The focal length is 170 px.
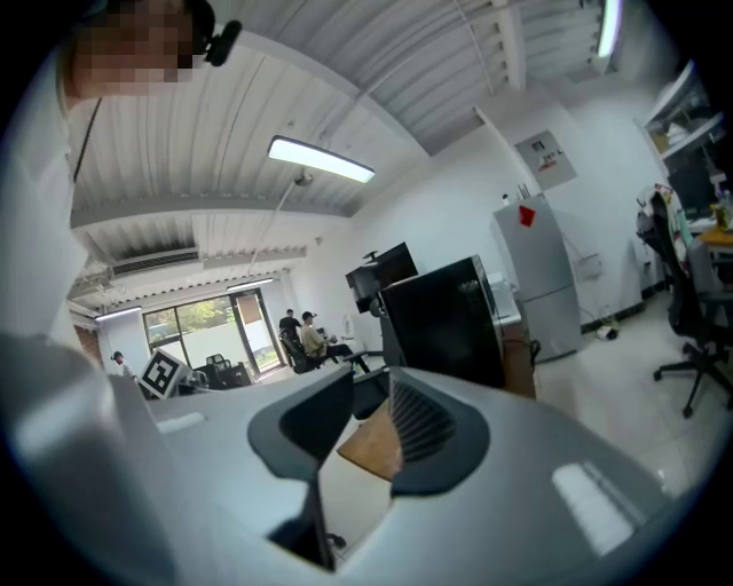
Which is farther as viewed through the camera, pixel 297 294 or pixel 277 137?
pixel 297 294

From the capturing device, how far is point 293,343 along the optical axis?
8.099 ft

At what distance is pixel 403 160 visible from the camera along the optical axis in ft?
6.82

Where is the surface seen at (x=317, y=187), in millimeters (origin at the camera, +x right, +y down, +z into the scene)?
(-719, -1396, 2161)

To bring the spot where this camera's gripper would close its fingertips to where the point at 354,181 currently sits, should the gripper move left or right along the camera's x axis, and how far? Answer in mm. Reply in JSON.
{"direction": "left", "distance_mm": 210}

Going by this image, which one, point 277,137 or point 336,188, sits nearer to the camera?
point 277,137

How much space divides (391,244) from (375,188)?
975mm

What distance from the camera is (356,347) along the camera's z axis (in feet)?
10.67

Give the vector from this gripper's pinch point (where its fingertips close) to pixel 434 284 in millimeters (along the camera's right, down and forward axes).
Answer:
(221, -61, 436)

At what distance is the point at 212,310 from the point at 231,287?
3.182 feet

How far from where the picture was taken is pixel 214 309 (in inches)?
139.84

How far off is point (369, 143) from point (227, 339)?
5171 mm

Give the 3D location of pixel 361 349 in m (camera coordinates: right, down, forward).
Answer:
(-0.156, 1.245, 3.278)

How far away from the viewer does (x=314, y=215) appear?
251.2 centimetres

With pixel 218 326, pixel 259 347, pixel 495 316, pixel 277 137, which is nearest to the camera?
pixel 495 316

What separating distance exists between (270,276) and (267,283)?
0.748 ft

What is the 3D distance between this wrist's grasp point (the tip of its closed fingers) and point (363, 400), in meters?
1.25

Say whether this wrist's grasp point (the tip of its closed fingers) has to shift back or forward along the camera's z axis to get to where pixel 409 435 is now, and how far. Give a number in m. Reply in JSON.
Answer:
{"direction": "back", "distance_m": 0.025}

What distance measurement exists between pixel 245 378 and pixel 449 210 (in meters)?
4.73

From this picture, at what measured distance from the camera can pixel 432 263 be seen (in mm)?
2210

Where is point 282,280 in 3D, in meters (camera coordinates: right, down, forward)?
(-2.598, -0.172, 4.822)

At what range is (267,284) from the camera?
4.66 m

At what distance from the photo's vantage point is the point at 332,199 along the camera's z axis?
258.9 centimetres

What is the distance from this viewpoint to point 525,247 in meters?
1.12

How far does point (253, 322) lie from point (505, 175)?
5.97m

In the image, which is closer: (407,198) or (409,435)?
(409,435)

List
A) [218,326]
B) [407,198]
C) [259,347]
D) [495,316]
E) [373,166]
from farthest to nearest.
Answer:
[259,347], [218,326], [407,198], [373,166], [495,316]
